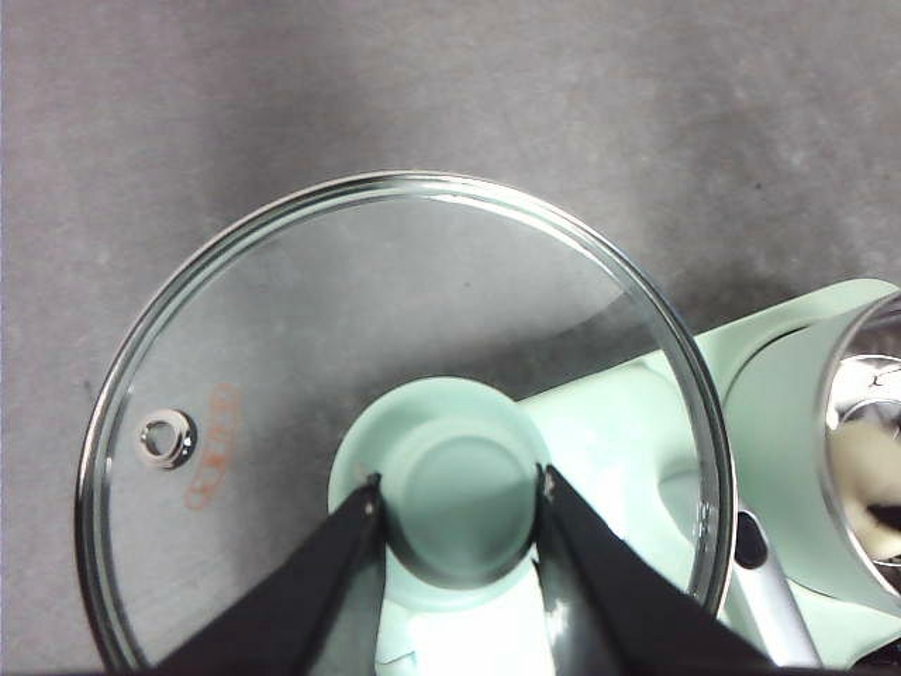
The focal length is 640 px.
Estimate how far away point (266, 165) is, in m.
0.414
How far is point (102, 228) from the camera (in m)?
0.392
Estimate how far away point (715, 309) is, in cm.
43.4
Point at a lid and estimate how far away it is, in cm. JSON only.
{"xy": [361, 288], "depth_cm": 40.2}
